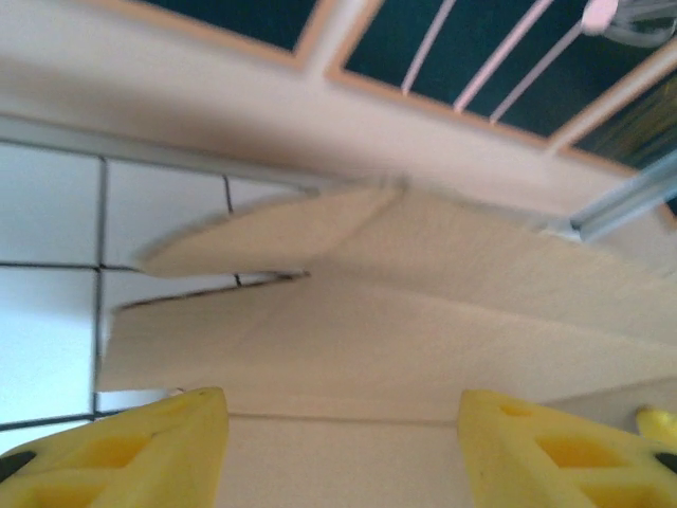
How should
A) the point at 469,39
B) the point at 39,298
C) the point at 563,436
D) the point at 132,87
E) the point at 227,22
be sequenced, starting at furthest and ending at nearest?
the point at 469,39 > the point at 132,87 > the point at 227,22 > the point at 39,298 > the point at 563,436

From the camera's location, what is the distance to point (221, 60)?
327 mm

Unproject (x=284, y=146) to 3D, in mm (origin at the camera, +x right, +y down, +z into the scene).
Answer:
(-53, -111, 424)

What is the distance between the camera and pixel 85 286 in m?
0.282

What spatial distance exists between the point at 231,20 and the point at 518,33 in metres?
0.247

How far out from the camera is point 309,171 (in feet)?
1.470

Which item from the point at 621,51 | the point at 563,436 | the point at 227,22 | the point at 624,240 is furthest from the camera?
the point at 624,240

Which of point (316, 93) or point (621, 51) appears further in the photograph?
point (621, 51)

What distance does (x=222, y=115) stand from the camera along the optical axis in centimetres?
37.4

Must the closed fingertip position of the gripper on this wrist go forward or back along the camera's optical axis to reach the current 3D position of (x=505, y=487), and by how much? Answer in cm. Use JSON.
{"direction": "back", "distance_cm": 2.2}

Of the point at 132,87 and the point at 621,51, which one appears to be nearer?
the point at 132,87

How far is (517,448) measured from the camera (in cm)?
6.7

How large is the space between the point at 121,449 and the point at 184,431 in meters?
0.012

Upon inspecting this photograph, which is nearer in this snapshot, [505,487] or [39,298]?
[505,487]

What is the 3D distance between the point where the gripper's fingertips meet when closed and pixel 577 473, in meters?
0.048

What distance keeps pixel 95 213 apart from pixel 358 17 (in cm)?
24.8

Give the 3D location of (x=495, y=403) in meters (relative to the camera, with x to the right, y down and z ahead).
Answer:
(0.031, 0.029, 0.081)

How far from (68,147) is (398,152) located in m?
0.319

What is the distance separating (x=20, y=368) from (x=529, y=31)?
0.460 m

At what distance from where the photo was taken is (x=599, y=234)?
730 mm

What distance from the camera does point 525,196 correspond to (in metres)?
0.631

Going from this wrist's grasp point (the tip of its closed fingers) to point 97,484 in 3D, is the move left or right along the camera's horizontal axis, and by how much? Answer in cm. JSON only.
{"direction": "left", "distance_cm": 3.5}

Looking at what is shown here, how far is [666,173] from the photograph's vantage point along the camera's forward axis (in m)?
0.632

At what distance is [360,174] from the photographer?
0.488 metres

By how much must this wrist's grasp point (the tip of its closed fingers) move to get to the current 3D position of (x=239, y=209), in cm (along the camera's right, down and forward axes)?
(-8.9, -7.7, 28.3)

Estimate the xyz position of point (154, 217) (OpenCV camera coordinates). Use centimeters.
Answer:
(-14.5, -3.1, 33.2)
